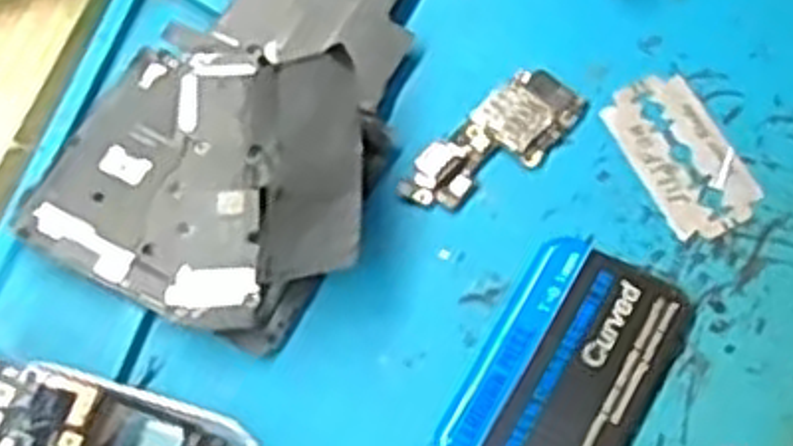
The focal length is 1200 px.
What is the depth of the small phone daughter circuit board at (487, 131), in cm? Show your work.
Edges: (418, 206), (564, 83)
True size ≈ 4.4 cm
Size in pixels = √((564 − 418)² + (206 − 83)²) = 191 px
Distance = focal length × true size / size in pixels = 1200 × 4.4 / 191 = 27.6 cm
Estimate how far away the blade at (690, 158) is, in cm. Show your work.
Edges: (632, 83), (731, 231)
True size ≈ 4.0 cm
Size in pixels = √((731 − 632)² + (231 − 83)²) = 178 px
Distance = focal length × true size / size in pixels = 1200 × 4.0 / 178 = 27.0 cm
